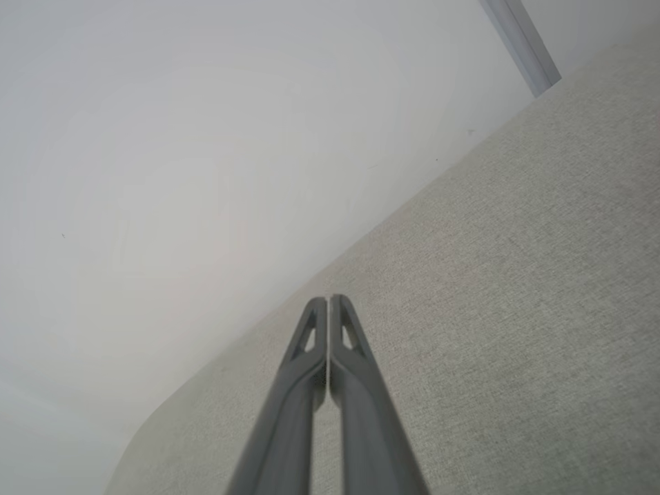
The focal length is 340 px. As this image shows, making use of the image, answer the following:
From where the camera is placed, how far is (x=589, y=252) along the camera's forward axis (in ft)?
0.670

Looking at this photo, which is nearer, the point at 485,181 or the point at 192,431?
the point at 485,181

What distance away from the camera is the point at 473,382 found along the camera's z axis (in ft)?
0.666

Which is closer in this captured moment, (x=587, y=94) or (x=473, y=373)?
(x=473, y=373)

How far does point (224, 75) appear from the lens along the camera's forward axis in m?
0.433

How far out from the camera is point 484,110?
481 mm

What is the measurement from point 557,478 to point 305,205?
0.425 meters

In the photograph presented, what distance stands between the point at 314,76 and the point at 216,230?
0.264m

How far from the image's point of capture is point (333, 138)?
481 millimetres

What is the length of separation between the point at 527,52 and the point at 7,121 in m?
0.706

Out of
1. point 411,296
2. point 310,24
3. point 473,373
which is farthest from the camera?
point 310,24

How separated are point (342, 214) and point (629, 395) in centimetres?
40.9

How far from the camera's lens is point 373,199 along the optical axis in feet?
1.708

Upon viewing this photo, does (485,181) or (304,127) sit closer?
(485,181)

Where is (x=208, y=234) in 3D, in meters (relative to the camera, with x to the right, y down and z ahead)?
(-0.188, -0.020, 0.523)

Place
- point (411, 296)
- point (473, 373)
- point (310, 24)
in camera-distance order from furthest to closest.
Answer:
point (310, 24) → point (411, 296) → point (473, 373)

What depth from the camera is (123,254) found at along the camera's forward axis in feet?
1.721

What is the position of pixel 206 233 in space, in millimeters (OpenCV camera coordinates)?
(-190, -21, 522)

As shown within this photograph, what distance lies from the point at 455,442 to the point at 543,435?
45 mm

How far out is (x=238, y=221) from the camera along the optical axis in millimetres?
519

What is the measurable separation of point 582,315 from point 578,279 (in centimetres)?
2.3

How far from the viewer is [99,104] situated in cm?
43.8

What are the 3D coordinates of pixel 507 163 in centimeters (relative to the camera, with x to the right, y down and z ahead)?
(16.4, -7.7, 31.8)
